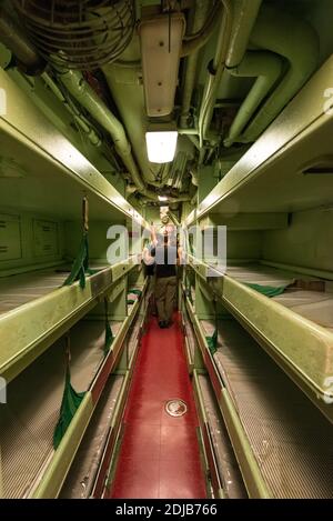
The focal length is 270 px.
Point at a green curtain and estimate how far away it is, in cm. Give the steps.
Position in the image: (67, 408)
Edges: (56, 448), (68, 363)
Apparent size = √((68 − 56)² + (448 − 363)²) = 86 px
Actual size ≈ 44.7 cm
Depth = focal length × actual size / apparent size = 270 × 44.7 / 86 = 140.3 cm
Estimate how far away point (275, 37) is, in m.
1.502
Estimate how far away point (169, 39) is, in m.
1.307
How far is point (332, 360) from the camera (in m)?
0.870
